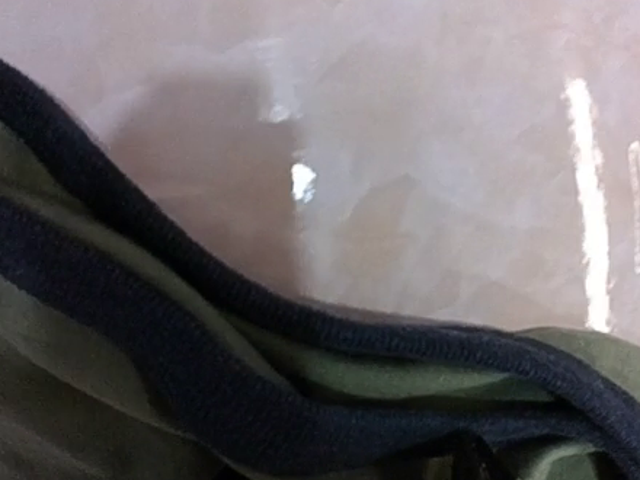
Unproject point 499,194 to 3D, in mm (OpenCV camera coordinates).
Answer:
(39, -10, 103)

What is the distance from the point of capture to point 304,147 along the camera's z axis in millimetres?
96

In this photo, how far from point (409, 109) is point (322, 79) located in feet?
0.063

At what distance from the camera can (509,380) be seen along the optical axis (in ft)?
0.316

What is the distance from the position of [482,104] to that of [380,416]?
0.225 ft

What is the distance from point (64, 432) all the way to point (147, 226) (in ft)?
0.164

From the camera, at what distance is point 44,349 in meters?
0.089

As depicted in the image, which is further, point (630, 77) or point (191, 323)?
point (630, 77)

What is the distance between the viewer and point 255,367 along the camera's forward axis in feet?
0.289

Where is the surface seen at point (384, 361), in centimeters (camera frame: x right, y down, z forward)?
(1.2, 2.4, 9.5)

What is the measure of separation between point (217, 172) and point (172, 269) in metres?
0.021

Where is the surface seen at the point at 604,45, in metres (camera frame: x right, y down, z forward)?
(0.071, -0.048, 0.103)

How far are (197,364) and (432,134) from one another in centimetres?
6.5

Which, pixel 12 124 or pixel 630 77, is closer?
pixel 12 124

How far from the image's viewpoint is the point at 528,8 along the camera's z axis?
99 mm

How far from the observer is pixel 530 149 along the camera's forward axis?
103 millimetres

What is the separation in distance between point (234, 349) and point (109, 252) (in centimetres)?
2.8

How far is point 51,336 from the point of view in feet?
0.289

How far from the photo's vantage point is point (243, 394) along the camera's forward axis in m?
0.087

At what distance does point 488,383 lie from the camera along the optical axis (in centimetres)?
9.7
